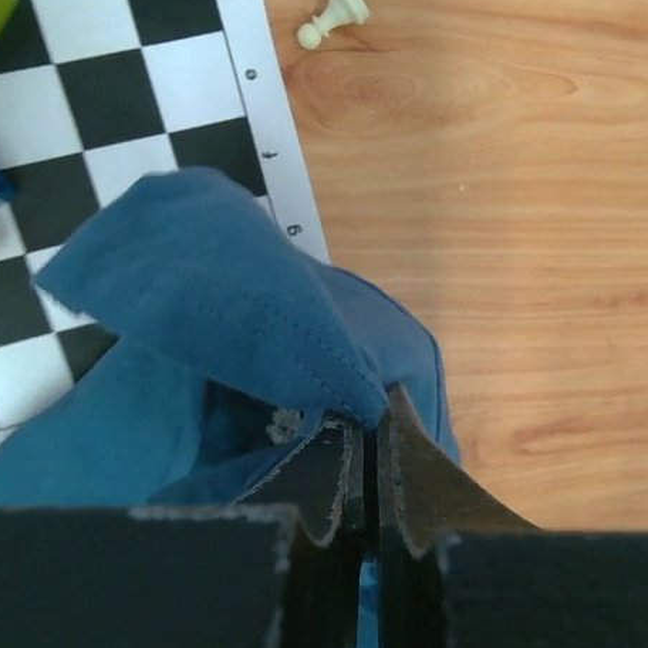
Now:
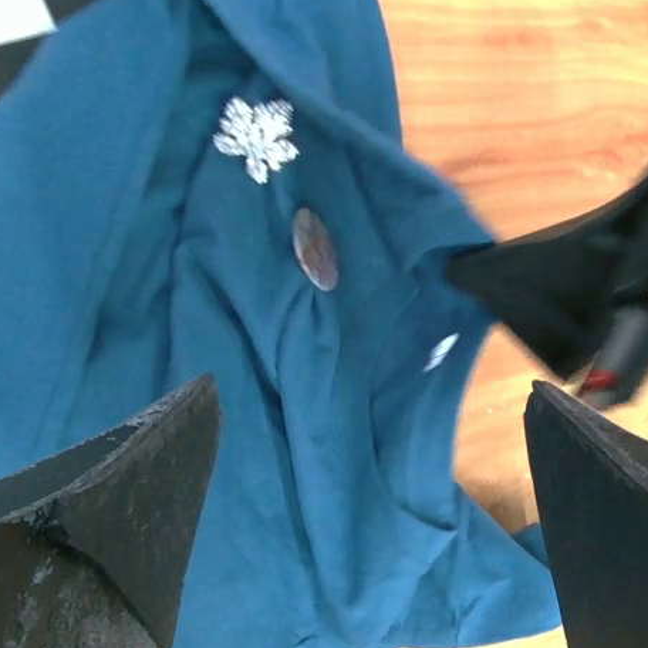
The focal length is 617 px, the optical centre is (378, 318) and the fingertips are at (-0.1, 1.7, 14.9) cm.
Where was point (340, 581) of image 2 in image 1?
out of view
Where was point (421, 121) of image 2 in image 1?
[498, 390]
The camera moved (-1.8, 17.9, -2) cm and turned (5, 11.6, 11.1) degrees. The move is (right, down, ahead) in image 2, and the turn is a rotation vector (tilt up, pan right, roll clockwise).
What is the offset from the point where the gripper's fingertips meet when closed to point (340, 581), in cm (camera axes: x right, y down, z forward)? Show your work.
Match in image 1: out of view, so can't triangulate
Depth: about 30.4 cm
Right of the camera = (x - centre x) * depth / focal length = (340 - 378) * 30.4 / 617 = -1.9 cm
Down from the camera = (y - centre y) * depth / focal length = (581 - 318) * 30.4 / 617 = 13.0 cm
From the fingertips = (right, down, depth) - fingertips = (-1.9, 13.0, 30.4) - (-0.1, 1.7, 14.9) = (-1.8, 11.3, 15.5) cm
If I closed now, would that point be between the fingertips? no
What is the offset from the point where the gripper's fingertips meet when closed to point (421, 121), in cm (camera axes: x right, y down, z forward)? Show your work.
Match in image 1: (498, 390)
Lens distortion: small
Without the rotation = (498, 390) rotated by (-5, -11.6, -11.1) degrees = (390, 431)
Parallax in y = 431 - 121 = 310 px
Pixels from centre = 431 - 318 = 113 px
Depth = (focal length * move down - pixels from centre * move ahead) / parallax = (617 * 17.9 - 113 * (-2)) / 310 = (11044.3 - (-226)) / 310 = 11270.3 / 310 = 36.4 cm
Right of the camera = (x - centre x) * depth / focal length = (421 - 378) * 36.4 / 617 = 2.5 cm
Down from the camera = (y - centre y) * depth / focal length = (121 - 318) * 36.4 / 617 = -11.6 cm
From the fingertips = (right, down, depth) - fingertips = (2.5, -11.6, 36.4) - (-0.1, 1.7, 14.9) = (2.6, -13.3, 21.5) cm
If I closed now, would that point be between the fingertips? no
